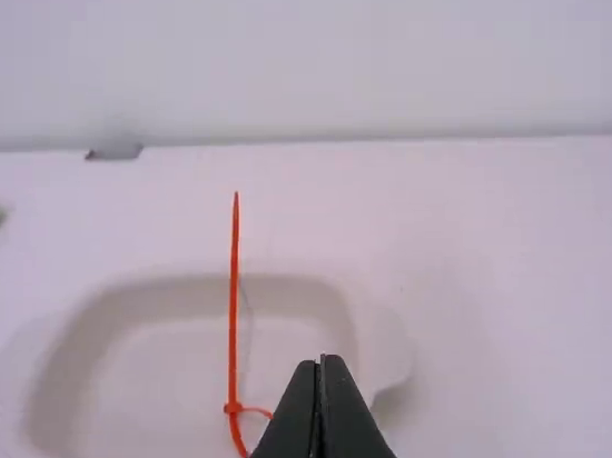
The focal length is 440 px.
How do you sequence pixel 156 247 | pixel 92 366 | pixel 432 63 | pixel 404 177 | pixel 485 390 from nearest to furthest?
pixel 485 390 → pixel 92 366 → pixel 156 247 → pixel 404 177 → pixel 432 63

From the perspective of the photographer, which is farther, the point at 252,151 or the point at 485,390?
the point at 252,151

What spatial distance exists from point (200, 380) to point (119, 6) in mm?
419

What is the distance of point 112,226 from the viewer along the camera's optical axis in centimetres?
42.2

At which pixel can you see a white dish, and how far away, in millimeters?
(107, 350), 302 millimeters

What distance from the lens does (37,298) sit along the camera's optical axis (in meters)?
0.348

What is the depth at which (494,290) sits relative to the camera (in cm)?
33.6

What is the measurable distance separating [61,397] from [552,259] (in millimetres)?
375

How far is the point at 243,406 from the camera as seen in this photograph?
0.265 metres

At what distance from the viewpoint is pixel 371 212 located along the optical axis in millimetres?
424

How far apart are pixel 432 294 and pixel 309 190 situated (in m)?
0.181

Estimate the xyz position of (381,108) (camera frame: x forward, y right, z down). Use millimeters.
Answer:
(544, 95, -152)

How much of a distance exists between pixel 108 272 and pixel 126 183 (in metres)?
0.147

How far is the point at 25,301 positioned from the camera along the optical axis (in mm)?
346

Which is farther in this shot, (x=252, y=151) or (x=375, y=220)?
(x=252, y=151)

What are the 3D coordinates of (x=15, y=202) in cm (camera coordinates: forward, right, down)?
(46.1, -30.4, -2.7)

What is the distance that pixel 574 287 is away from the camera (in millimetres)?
335

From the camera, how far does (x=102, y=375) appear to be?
0.944 feet
